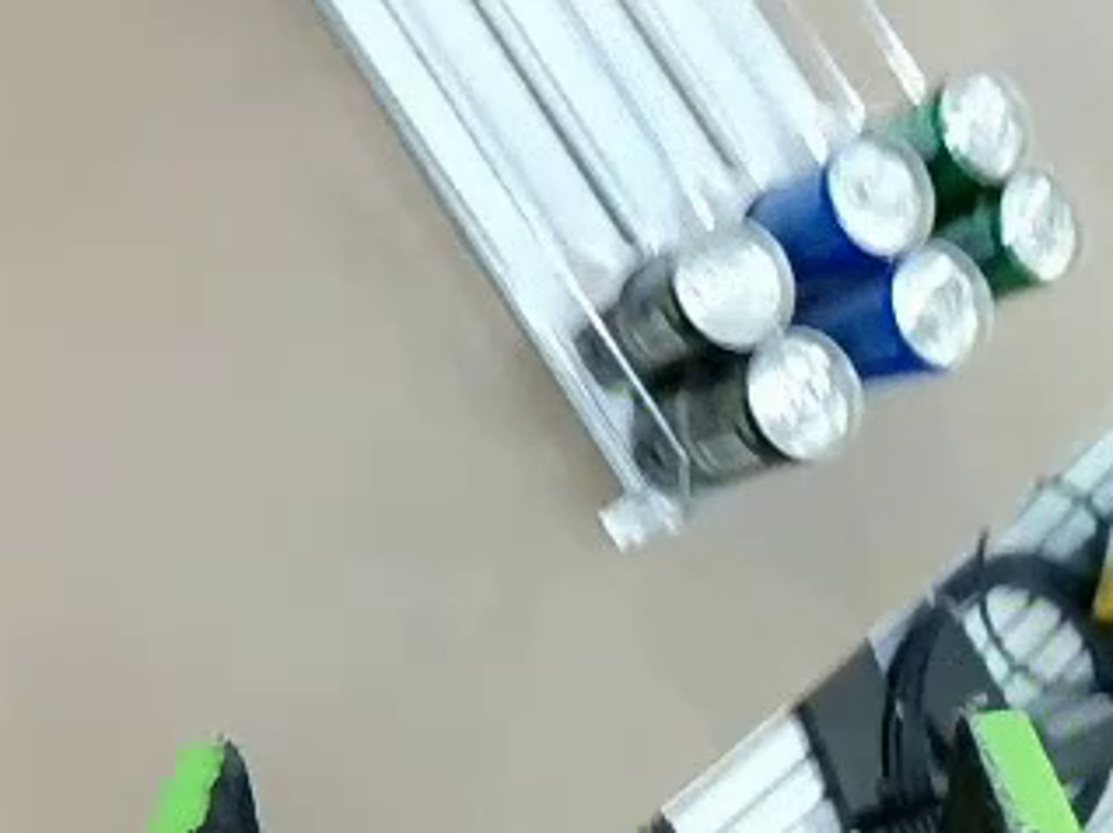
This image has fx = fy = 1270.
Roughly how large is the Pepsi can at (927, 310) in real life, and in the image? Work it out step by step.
Physical size ≈ 6.6 cm
Edge pixels: (849, 353), (985, 280)
Size in pixels = √((985 − 849)² + (353 − 280)²) = 154 px
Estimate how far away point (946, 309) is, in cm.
49.8
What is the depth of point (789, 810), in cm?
75.4
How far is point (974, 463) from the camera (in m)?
0.665
